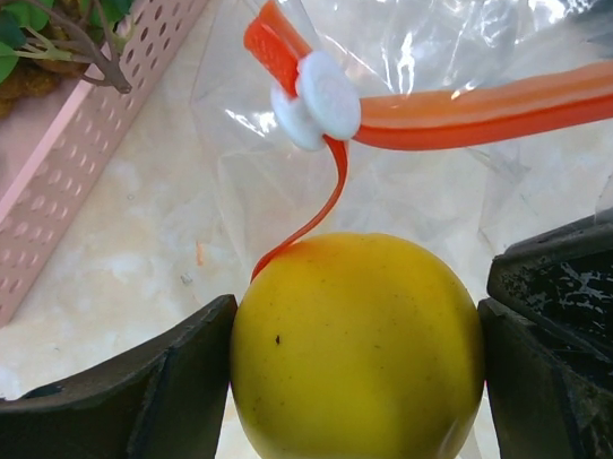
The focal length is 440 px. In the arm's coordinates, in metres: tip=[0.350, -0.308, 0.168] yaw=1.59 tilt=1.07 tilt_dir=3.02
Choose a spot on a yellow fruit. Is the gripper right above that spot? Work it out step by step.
Yellow fruit: at (357, 339)
Going straight down, the gripper lands at: (360, 309)
Gap right in the image ≈ -0.010 m
Gap up in the image ≈ -0.010 m
Image right, in the arm's axes = (cos(yaw), sin(yaw)) = (cos(1.59), sin(1.59)) = (-0.019, 1.000)
Image up, in the arm's axes = (-sin(yaw), cos(yaw)) = (-1.000, -0.019)
Move = gap right × image right + gap up × image up = -0.010 × (-0.019, 1.000) + (-0.010) × (-1.000, -0.019) = (0.010, -0.010) m
Target = tip + move = (0.350, -0.308) + (0.010, -0.010) = (0.360, -0.318) m
Length of the move = √(0.010² + (-0.010)²) = 0.014 m
Lined up (within 0.02 m)? 0.014 < 0.02, so yes
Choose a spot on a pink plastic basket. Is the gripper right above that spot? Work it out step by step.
Pink plastic basket: at (51, 150)
Going straight down, the gripper lands at: (360, 309)
Gap right in the image ≈ -0.127 m
Gap up in the image ≈ 0.071 m
Image right, in the arm's axes = (cos(yaw), sin(yaw)) = (cos(1.59), sin(1.59)) = (-0.019, 1.000)
Image up, in the arm's axes = (-sin(yaw), cos(yaw)) = (-1.000, -0.019)
Move = gap right × image right + gap up × image up = -0.127 × (-0.019, 1.000) + 0.071 × (-1.000, -0.019) = (-0.069, -0.128) m
Target = tip + move = (0.350, -0.308) + (-0.069, -0.128) = (0.281, -0.436) m
Length of the move = √((-0.069)² + (-0.128)²) = 0.145 m
Lined up (within 0.02 m)? 0.145 ≥ 0.02, so no
